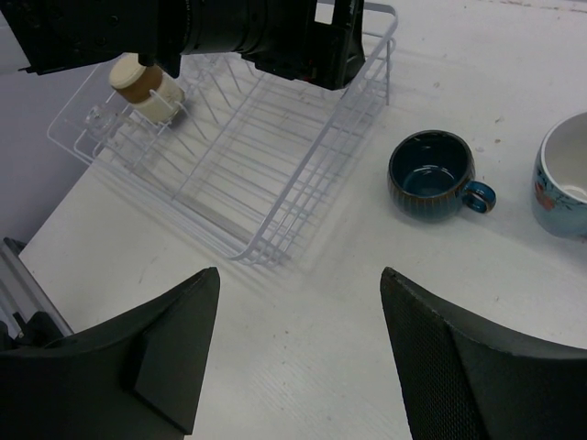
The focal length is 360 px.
(1) Does the end effector need a leftward or rightward shift to align with the dark-blue mug at 431,174? Tell me briefly.
Solution: My answer: right.
(2) how much to nudge the hand left or right for the light-blue mug at 553,194
Tell me briefly.
Solution: 0.19m right to line up with the light-blue mug at 553,194.
(3) can u tell if the dish rack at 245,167 is left or right of gripper
Tell me briefly.
Solution: left
(4) The dark-blue mug at 431,174: how far in front of the fingers, along the direction the hand points? Tell me briefly.
Solution: Estimated 0.21m.
